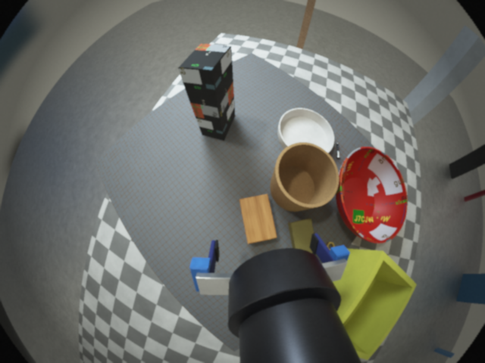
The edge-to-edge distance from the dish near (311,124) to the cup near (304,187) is 8 millimeters.
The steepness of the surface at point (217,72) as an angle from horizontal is 90 degrees.
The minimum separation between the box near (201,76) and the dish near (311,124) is 79 millimeters.
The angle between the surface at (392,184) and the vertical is 25 degrees.
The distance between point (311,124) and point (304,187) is 125 millimeters.
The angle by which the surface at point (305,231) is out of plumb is 90 degrees.
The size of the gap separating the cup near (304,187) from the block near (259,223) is 8 millimeters.
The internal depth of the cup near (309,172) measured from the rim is 65 millimeters.
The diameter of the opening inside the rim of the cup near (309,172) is 76 millimeters.
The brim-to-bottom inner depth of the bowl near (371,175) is 56 millimeters.
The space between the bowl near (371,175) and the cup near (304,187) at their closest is 7 millimeters.
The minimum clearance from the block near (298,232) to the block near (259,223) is 24 millimeters.
